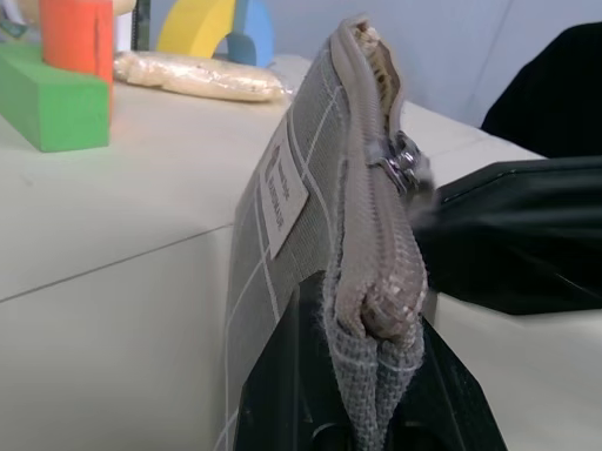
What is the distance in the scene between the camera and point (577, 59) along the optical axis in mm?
877

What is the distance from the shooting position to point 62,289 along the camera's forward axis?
22.0 centimetres

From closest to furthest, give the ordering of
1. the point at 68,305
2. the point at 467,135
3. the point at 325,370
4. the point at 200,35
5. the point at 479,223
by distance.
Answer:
the point at 325,370 < the point at 479,223 < the point at 68,305 < the point at 200,35 < the point at 467,135

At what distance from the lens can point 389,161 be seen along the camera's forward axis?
83mm

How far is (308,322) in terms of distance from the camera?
0.071 metres

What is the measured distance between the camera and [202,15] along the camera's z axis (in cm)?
59.8

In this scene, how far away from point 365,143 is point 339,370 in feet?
0.152

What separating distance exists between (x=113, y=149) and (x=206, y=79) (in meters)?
0.186

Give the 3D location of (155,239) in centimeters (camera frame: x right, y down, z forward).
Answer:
(-8.5, 0.8, 27.2)

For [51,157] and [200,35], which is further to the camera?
[200,35]

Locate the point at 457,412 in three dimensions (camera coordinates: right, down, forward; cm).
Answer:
(2.0, 2.5, 5.9)

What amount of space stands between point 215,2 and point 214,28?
0.039 m

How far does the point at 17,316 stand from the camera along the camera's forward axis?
0.199 metres

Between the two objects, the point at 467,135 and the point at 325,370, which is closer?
the point at 325,370

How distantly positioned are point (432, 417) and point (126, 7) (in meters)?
0.500

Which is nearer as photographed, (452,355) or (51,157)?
(452,355)

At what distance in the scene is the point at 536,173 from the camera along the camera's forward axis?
0.340 ft

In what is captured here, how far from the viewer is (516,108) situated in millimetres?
916

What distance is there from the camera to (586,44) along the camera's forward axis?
2.871 feet

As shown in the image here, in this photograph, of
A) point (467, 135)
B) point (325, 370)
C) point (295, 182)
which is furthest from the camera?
point (467, 135)

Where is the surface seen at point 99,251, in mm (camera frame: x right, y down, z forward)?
(-109, 14, 250)

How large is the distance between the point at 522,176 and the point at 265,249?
73 mm

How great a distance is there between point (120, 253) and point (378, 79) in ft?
0.627
